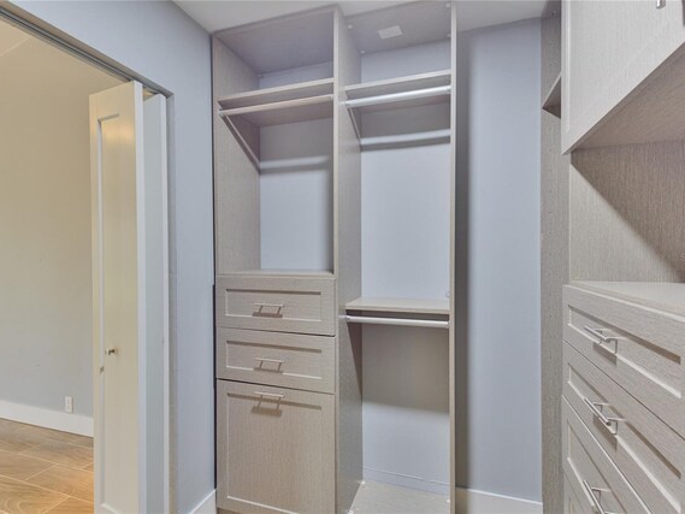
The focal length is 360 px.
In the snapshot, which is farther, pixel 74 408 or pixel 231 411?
pixel 74 408

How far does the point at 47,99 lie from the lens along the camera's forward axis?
8.45 ft

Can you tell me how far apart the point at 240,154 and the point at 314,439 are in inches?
58.7

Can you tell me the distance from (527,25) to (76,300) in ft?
10.8

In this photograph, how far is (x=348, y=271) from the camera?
1.73 m

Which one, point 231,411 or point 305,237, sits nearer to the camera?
point 231,411

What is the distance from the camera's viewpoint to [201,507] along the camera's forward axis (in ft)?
5.58

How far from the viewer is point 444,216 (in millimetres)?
1847

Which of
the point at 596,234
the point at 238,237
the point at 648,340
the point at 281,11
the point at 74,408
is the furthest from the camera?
the point at 74,408

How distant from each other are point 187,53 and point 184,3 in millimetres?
192

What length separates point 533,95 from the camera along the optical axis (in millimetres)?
1728

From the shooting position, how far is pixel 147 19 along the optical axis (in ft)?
4.64

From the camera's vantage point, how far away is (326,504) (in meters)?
1.59

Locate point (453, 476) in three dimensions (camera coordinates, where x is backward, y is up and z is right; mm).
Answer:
(-1532, -937, 473)

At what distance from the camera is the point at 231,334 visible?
68.3 inches

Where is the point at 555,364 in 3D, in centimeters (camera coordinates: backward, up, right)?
(-166, -49, 98)

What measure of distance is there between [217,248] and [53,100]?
1988 millimetres

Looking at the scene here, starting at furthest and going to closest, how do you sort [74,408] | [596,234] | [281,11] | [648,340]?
[74,408] → [281,11] → [596,234] → [648,340]

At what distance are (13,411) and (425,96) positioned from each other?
376 centimetres

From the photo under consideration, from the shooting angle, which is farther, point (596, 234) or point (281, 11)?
point (281, 11)

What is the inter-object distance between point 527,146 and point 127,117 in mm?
1812

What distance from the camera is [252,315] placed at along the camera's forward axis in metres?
1.70

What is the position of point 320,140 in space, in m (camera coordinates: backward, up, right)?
(-2.02, 0.66, -0.12)
